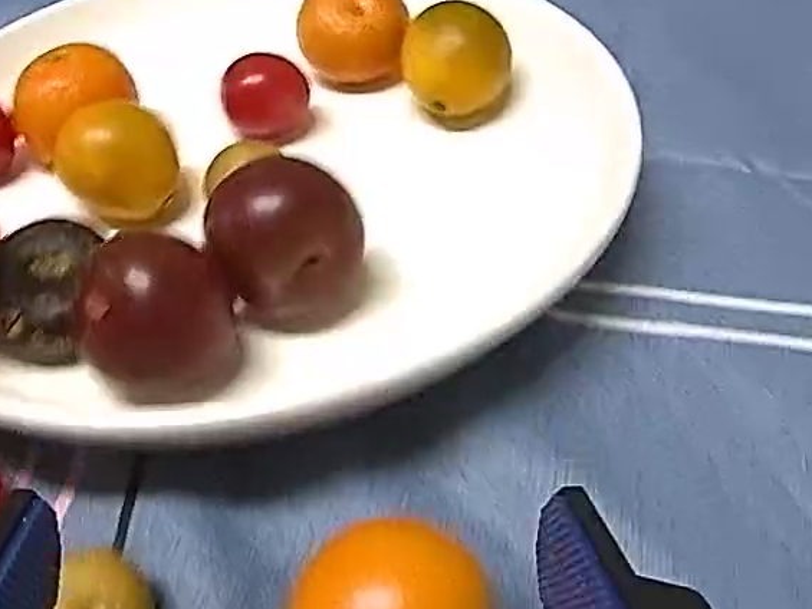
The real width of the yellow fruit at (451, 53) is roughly 1.4 inches.
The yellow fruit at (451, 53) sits 11.1 inches from the camera.
